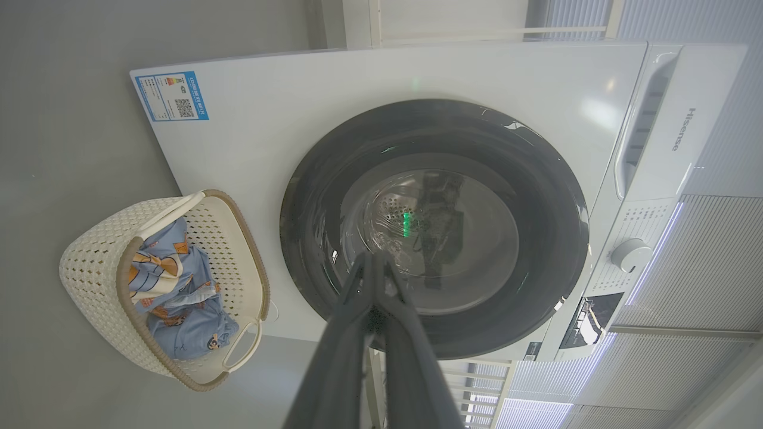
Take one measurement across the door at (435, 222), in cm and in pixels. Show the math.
Physical size ≈ 43.0 cm
Endpoints: (292, 175), (580, 271)
Size in pixels = √((580 − 292)² + (271 − 175)²) = 304 px
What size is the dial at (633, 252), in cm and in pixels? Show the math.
Physical size ≈ 5.1 cm
Endpoints: (620, 268), (643, 241)
Size in pixels = √((643 − 620)² + (268 − 241)²) = 35 px
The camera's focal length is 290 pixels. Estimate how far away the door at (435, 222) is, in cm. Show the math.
Depth = focal length × physical size / size in pixels = 290 × 43.0 / 304 = 41.0 cm
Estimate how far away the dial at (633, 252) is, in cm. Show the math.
Depth = focal length × physical size / size in pixels = 290 × 5.1 / 35 = 42.3 cm
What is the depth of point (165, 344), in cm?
44.0
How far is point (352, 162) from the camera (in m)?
0.397
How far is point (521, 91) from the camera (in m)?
0.345
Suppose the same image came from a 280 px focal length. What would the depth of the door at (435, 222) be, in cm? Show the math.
Depth = focal length × physical size / size in pixels = 280 × 43.0 / 304 = 39.6 cm
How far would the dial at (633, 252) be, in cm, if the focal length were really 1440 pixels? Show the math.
Depth = focal length × physical size / size in pixels = 1440 × 5.1 / 35 = 209.8 cm
